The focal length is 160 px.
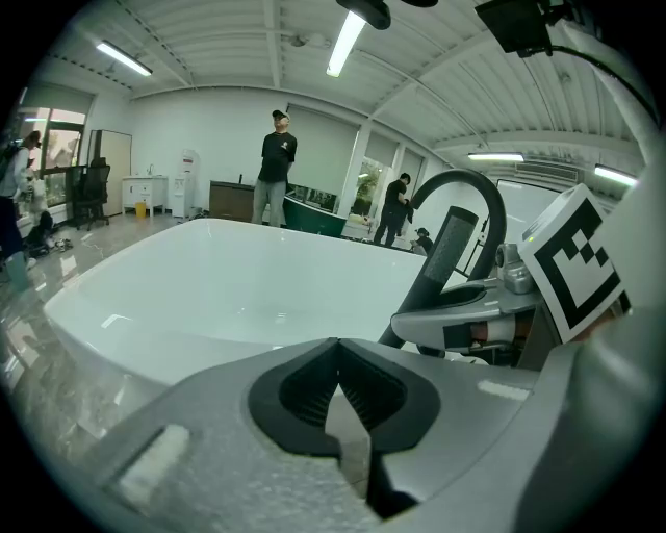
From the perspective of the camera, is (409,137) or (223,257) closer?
(223,257)

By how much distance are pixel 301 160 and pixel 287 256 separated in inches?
111.67

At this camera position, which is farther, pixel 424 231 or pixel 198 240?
pixel 424 231

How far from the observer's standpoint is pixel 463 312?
0.309 feet

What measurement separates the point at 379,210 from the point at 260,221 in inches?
104.12

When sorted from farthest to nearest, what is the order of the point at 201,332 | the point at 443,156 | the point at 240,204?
the point at 443,156, the point at 240,204, the point at 201,332

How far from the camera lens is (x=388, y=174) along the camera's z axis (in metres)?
3.169

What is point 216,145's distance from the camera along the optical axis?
2.040 m

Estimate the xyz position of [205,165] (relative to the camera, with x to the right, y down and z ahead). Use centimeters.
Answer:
(-240.6, -182.8, 211.7)

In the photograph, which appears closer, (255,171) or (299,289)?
(299,289)

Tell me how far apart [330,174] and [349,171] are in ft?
1.270

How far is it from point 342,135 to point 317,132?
50.8 cm

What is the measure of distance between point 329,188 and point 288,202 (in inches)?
45.60

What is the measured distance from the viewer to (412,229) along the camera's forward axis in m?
3.725

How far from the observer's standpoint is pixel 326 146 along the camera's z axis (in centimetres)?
268.9

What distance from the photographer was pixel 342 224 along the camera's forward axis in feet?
8.885

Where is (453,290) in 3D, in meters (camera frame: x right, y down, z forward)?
(0.122, 0.028, 0.141)

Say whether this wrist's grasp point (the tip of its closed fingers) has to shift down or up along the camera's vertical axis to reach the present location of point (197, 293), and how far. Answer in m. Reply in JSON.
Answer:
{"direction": "down", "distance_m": 0.061}

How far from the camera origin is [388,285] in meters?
0.897

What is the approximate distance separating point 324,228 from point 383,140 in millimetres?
2409

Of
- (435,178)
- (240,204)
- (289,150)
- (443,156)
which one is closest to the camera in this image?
(435,178)

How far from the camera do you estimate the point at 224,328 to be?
0.569 meters

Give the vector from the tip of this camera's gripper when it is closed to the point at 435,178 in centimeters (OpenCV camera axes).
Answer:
(17.2, -20.8, 12.7)

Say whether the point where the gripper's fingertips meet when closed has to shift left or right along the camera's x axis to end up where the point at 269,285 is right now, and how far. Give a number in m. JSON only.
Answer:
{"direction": "left", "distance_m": 0.327}

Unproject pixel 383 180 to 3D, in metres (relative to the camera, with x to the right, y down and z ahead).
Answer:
(1.075, -1.892, 3.248)

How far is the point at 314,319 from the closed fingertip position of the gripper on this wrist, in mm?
724

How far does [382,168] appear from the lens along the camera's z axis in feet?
10.157
